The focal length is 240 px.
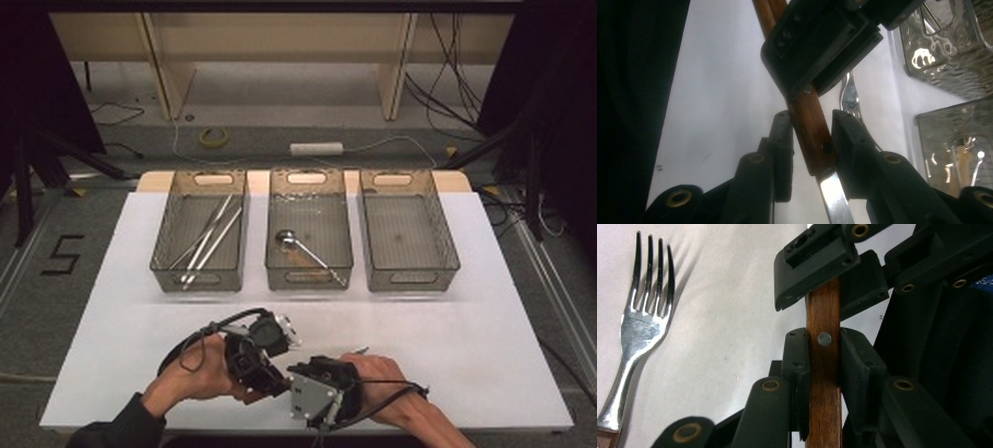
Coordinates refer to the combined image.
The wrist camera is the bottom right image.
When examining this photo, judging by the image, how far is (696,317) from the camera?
143mm

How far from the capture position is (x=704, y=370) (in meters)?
0.14

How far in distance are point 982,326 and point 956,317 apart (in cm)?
2.3

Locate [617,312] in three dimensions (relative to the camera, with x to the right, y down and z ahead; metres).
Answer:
(-0.100, -0.014, 0.136)

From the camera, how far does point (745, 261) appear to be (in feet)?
0.48

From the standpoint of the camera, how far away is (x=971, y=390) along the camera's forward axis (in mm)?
190

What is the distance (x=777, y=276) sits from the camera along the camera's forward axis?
94mm

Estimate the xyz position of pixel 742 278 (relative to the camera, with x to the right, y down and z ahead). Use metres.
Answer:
(-0.033, -0.036, 0.147)

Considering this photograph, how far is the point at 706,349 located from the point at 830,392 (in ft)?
0.29

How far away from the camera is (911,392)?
0.06 metres

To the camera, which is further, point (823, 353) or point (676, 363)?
point (676, 363)

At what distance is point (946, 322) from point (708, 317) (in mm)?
184

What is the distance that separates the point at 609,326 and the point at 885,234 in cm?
18.2

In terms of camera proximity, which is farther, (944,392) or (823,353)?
(944,392)

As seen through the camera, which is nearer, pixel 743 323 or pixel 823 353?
pixel 823 353

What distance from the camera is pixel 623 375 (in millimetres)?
133

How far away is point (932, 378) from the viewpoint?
0.20 meters
